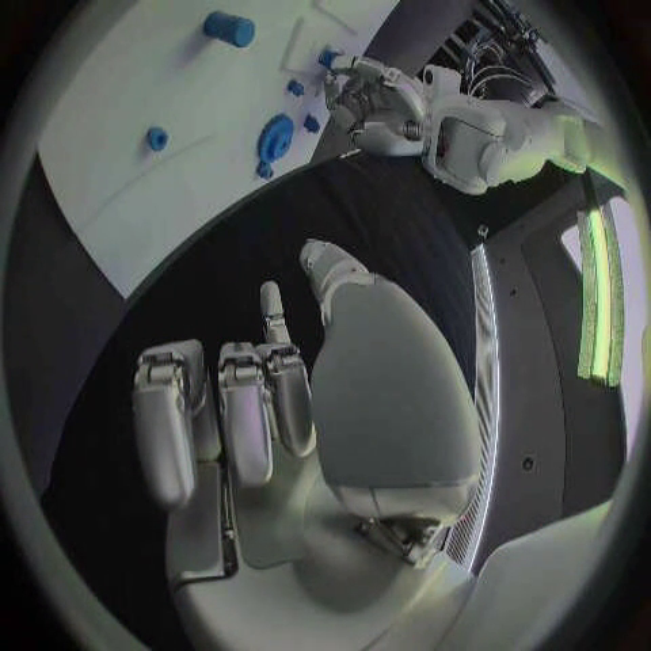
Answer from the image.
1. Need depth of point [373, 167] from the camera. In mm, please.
Close to 1211 millimeters.
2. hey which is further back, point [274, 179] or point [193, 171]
It's point [274, 179].
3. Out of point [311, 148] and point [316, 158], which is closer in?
Point [311, 148] is nearer the lens.
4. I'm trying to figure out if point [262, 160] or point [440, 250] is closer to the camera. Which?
The nearer one is point [262, 160].
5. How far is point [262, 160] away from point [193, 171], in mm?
Best guess: 111 millimeters.
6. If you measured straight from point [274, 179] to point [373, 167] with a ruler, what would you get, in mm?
Somewhere around 1320 millimeters.
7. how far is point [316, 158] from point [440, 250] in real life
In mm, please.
About 1469 millimeters, straight-line.
